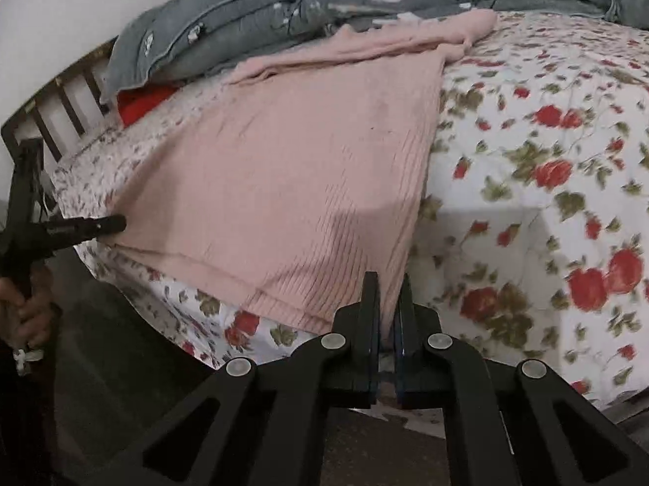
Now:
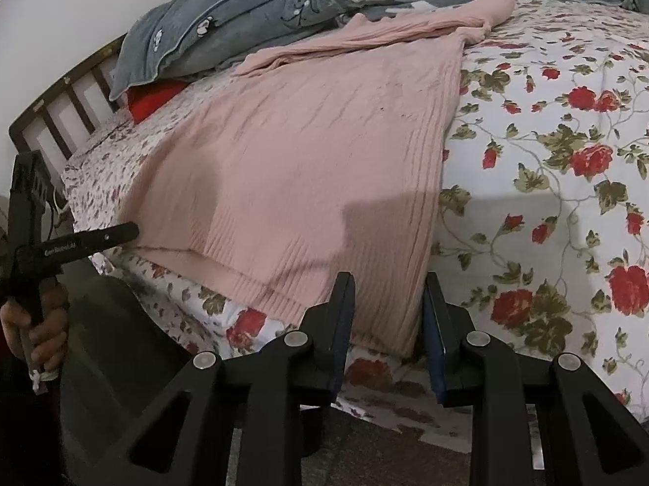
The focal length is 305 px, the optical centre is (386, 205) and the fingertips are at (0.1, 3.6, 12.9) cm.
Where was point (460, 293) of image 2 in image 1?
[433, 290]
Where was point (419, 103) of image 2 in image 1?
[400, 119]
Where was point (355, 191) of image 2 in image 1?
[340, 201]
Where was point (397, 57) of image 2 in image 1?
[380, 74]
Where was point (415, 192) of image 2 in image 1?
[395, 203]
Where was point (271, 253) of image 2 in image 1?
[262, 258]
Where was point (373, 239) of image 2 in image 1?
[356, 246]
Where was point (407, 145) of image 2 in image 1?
[389, 159]
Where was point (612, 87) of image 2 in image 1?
[578, 105]
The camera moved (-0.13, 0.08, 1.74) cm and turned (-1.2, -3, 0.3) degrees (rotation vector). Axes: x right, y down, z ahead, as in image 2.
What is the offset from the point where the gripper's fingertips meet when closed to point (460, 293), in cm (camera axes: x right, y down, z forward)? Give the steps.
In image 1: (433, 290)
Lens distortion: too large to triangulate
Estimated depth ≈ 11.9 cm
Right of the camera ≈ 3.0 cm
Down from the camera ≈ 3.6 cm
From the fingertips = (right, down, depth) − fingertips = (3.0, 3.6, 11.9) − (0.1, 3.6, 12.9) = (2.9, 0.0, -1.0) cm
Between the fingers? maybe
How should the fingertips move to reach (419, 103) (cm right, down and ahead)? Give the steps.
In image 1: (400, 119)
Lens distortion: too large to triangulate
Estimated depth ≈ 16.3 cm
Right of the camera ≈ 1.9 cm
Down from the camera ≈ -5.7 cm
From the fingertips = (right, down, depth) − fingertips = (1.9, -5.7, 16.3) − (0.1, 3.6, 12.9) = (1.8, -9.3, 3.4) cm
Between the fingers? no
